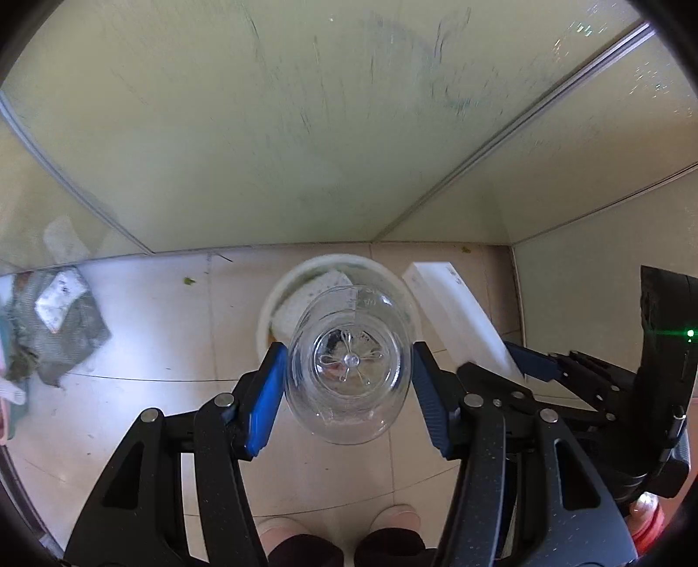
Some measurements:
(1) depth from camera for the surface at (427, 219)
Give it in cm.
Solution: 33 cm
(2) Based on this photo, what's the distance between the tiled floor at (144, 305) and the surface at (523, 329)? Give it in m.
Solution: 0.74 m
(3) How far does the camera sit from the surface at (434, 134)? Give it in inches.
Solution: 7 in
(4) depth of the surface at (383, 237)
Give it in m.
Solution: 0.40 m
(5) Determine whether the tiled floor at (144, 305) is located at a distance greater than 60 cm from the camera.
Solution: no
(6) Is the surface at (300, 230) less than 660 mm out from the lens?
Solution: yes
